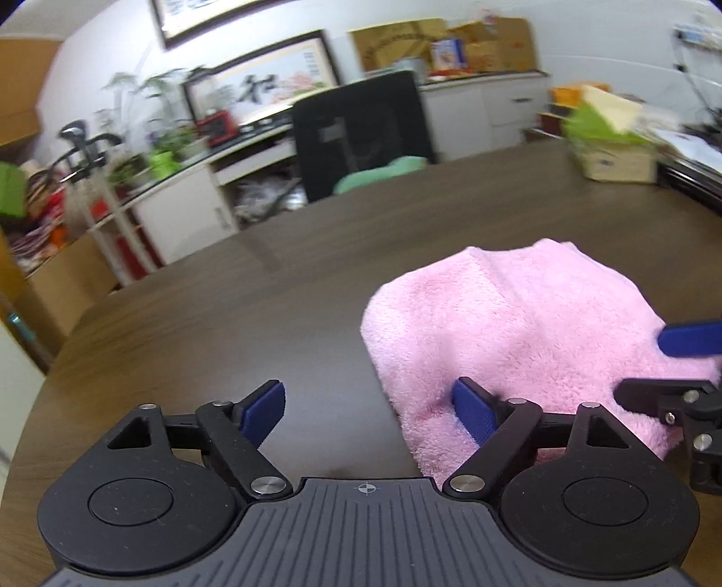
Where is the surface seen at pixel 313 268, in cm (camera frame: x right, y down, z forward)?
(-4.9, -3.4, 29.9)

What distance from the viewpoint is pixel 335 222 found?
36.3 cm

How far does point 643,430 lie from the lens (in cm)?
10.2

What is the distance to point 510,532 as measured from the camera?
0.047 meters

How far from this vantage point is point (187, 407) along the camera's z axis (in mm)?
203

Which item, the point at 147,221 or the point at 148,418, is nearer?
the point at 148,418

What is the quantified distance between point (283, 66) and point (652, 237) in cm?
180.4

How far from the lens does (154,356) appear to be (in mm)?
262

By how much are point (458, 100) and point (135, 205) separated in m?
1.446

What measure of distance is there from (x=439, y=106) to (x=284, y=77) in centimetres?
83.7

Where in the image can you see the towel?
(519, 325)

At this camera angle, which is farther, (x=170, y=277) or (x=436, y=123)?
(x=436, y=123)

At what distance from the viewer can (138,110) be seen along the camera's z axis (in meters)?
1.228

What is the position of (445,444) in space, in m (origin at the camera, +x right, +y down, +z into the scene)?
(0.030, 0.054, 0.123)

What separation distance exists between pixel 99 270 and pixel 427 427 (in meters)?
1.664

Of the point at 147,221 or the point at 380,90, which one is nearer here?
the point at 380,90

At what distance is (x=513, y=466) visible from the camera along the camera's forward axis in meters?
0.071

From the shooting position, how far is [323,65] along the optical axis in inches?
55.88
